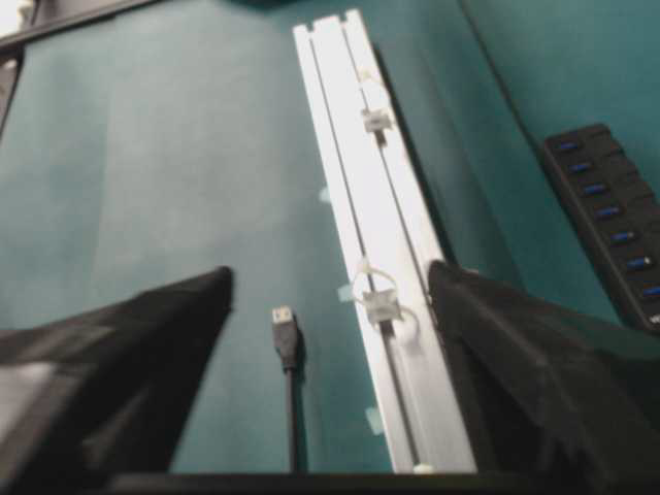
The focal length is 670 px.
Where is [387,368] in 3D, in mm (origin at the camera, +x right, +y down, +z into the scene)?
(34, 61, 369)

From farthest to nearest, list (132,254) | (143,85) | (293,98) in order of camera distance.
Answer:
(143,85) > (293,98) > (132,254)

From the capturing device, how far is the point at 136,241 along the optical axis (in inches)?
19.99

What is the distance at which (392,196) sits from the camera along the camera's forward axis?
0.44 metres

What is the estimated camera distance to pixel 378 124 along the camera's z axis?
1.551 feet

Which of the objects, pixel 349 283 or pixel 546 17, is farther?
pixel 546 17

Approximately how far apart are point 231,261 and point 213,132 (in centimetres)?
14.1

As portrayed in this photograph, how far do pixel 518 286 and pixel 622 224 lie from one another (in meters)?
0.07

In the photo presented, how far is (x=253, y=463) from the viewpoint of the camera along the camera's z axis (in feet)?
1.25

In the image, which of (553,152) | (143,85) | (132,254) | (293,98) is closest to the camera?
(553,152)

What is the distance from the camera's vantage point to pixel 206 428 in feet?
1.31

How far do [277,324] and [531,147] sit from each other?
8.44 inches

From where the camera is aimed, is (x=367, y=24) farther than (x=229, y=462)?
Yes

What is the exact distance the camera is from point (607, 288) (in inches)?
15.01

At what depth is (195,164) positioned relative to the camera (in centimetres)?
54.4

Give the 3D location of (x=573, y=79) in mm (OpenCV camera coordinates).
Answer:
(183, -131, 495)

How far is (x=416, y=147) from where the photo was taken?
0.50m

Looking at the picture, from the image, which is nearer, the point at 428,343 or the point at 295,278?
the point at 428,343

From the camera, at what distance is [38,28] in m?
0.72

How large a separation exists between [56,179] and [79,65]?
16.2cm

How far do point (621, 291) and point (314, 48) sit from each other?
12.31 inches

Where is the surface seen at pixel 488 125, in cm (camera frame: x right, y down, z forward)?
(11.9, -9.7, 49.0)

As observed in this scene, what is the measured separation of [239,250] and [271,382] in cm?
11.1
